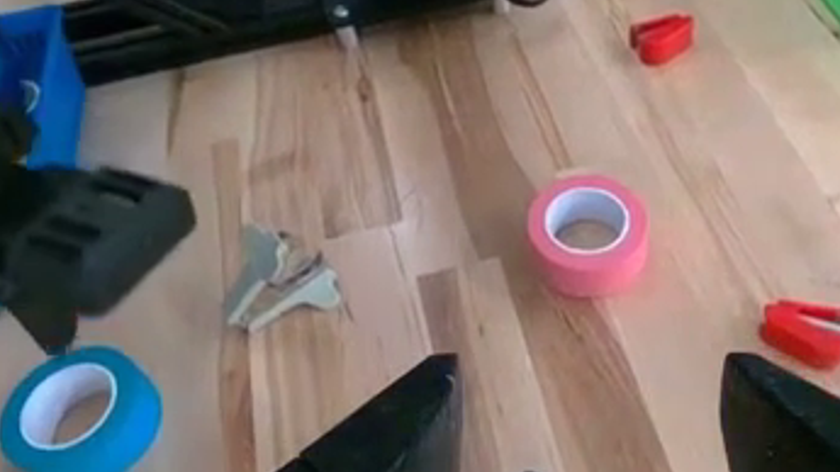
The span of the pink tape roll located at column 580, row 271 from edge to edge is 0.058 meters.
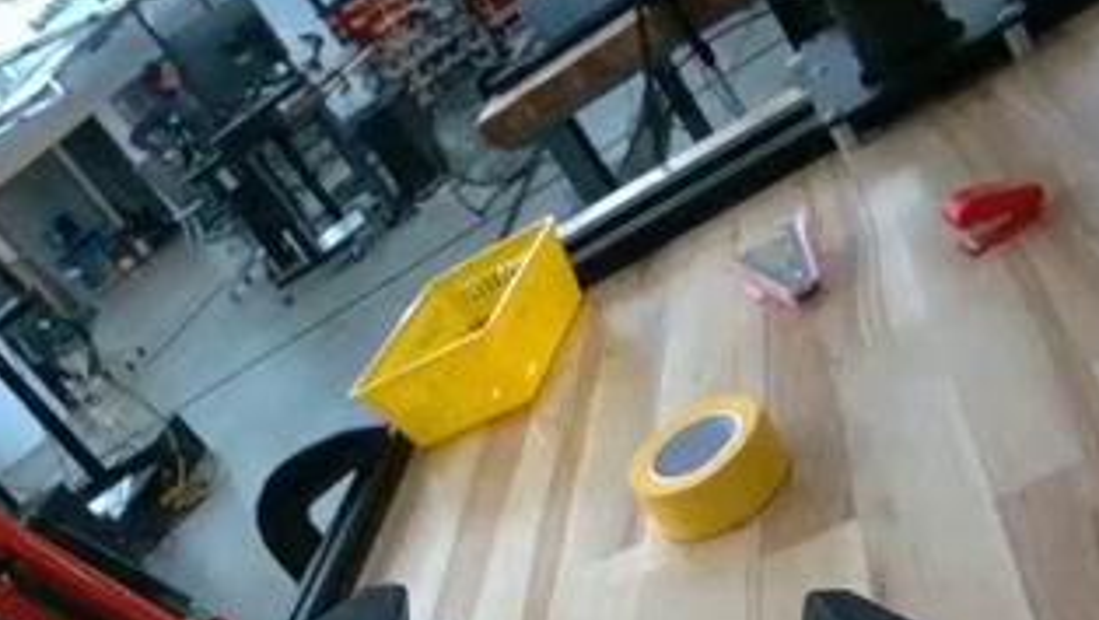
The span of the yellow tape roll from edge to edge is 0.057 meters.
